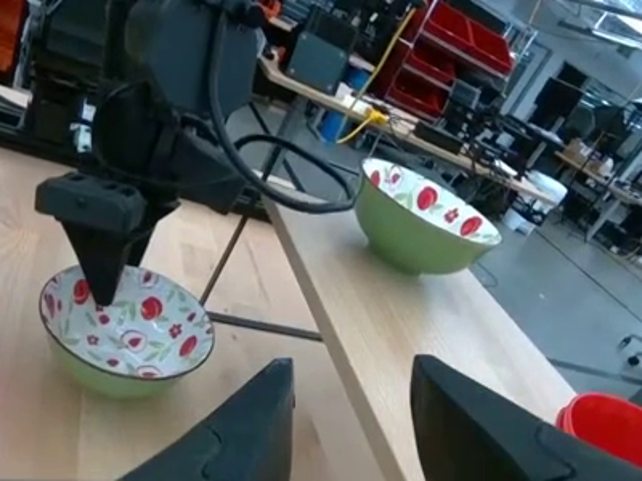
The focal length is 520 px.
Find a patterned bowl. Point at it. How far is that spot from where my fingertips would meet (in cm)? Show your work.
Where the fingertips would meet: pixel (348, 375), depth: about 10.9 cm
Patterned bowl: pixel (129, 343), depth: about 41.0 cm
Ahead = object depth - fingertip depth = 41.0 - 10.9 = 30.1 cm
Right of the fingertips: about -14.5 cm
Down from the fingertips: about 2.6 cm
Distance = sqrt(ahead^2 + right^2 + down^2) = sqrt(30.1^2 + (-14.5)^2 + 2.6^2) = 33.5 cm
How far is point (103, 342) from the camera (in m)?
0.398
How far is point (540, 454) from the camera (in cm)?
6.4
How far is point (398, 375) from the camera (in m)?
0.277
